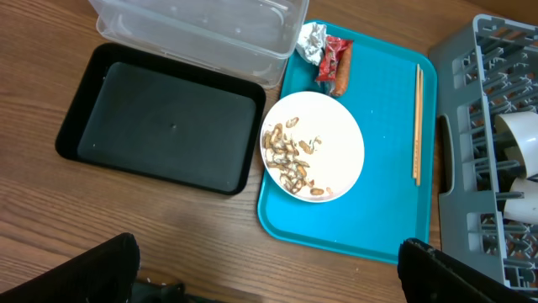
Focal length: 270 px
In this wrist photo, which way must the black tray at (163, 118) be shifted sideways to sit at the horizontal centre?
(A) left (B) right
(B) right
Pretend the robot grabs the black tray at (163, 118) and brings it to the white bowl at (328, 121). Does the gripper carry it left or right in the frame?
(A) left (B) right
(B) right
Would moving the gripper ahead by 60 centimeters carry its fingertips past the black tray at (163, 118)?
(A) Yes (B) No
(A) Yes
